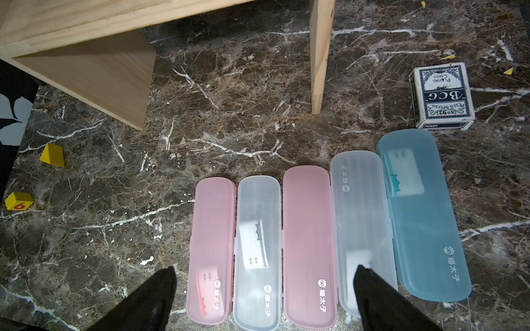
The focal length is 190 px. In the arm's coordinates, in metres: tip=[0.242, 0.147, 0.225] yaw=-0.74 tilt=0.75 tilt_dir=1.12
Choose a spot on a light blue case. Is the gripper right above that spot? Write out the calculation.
Light blue case: pixel (433, 274)
Going straight down, the gripper lands at: (297, 239)
Gap right in the image ≈ 0.173 m
Gap up in the image ≈ -0.035 m
Image right, in the arm's axes = (cos(yaw), sin(yaw)) = (cos(-0.74), sin(-0.74)) = (0.738, -0.674)
Image up, in the arm's axes = (-sin(yaw), cos(yaw)) = (0.674, 0.738)
Move = gap right × image right + gap up × image up = 0.173 × (0.738, -0.674) + (-0.035) × (0.674, 0.738) = (0.104, -0.142) m
Target = tip + move = (0.242, 0.147) + (0.104, -0.142) = (0.346, 0.005) m
Distance to move = √(0.104² + (-0.142)²) = 0.176 m
Lined up (within 0.02 m)? 0.176 ≥ 0.02, so no
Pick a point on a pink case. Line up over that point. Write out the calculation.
Pink case: pixel (210, 275)
Going straight down, the gripper lands at: (297, 239)
Gap right in the image ≈ -0.143 m
Gap up in the image ≈ -0.056 m
Image right, in the arm's axes = (cos(yaw), sin(yaw)) = (cos(-0.74), sin(-0.74)) = (0.738, -0.674)
Image up, in the arm's axes = (-sin(yaw), cos(yaw)) = (0.674, 0.738)
Move = gap right × image right + gap up × image up = -0.143 × (0.738, -0.674) + (-0.056) × (0.674, 0.738) = (-0.143, 0.055) m
Target = tip + move = (0.242, 0.147) + (-0.143, 0.055) = (0.099, 0.202) m
Distance to move = √((-0.143)² + 0.055²) = 0.153 m
Lined up to begin with (within 0.02 m)? 0.153 ≥ 0.02, so no
